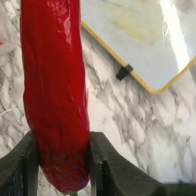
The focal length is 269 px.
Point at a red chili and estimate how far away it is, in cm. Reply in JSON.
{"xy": [55, 58], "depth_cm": 10.9}
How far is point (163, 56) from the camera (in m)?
0.45
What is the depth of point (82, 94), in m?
0.12
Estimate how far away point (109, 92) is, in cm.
46.5
